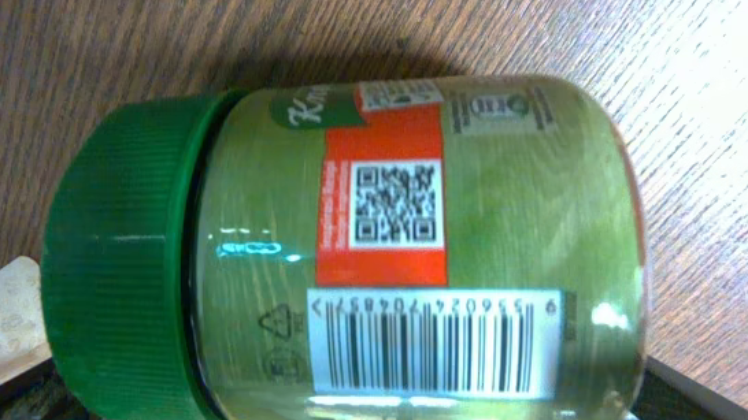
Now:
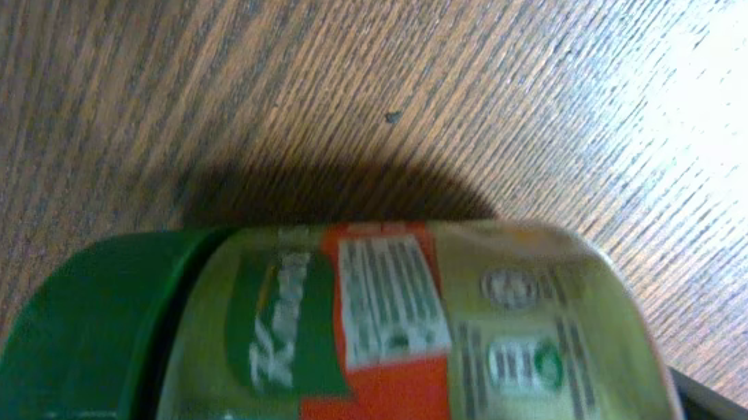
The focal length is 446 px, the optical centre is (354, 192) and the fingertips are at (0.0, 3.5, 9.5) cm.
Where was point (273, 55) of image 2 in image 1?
out of view
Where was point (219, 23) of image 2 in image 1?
out of view
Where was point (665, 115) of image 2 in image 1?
[642, 38]
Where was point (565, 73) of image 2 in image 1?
out of view
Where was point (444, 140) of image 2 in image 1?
[448, 61]
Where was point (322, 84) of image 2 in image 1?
[342, 12]
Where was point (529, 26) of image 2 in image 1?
out of view
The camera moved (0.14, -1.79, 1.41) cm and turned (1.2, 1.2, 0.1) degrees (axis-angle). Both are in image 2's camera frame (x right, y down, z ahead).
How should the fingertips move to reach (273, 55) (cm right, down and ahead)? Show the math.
Match in image 1: out of view, so can't triangulate
Depth ≈ 9.0 cm
Right of the camera = (x − centre x) × depth ÷ focal length = (273 − 354) × 9.0 ÷ 446 = -1.6 cm
Down from the camera = (y − centre y) × depth ÷ focal length = (55 − 192) × 9.0 ÷ 446 = -2.8 cm
Offset = (right, down, depth) − fingertips = (-1.6, -2.8, 9.0) − (0.0, 3.5, 9.5) = (-1.6, -6.3, -0.5) cm
Between the fingers? no
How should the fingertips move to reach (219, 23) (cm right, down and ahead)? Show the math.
Match in image 1: out of view, so can't triangulate
Depth ≈ 8.8 cm
Right of the camera = (x − centre x) × depth ÷ focal length = (219 − 354) × 8.8 ÷ 446 = -2.7 cm
Down from the camera = (y − centre y) × depth ÷ focal length = (23 − 192) × 8.8 ÷ 446 = -3.3 cm
Offset = (right, down, depth) − fingertips = (-2.7, -3.3, 8.8) − (0.0, 3.5, 9.5) = (-2.7, -6.8, -0.7) cm
Between the fingers? no
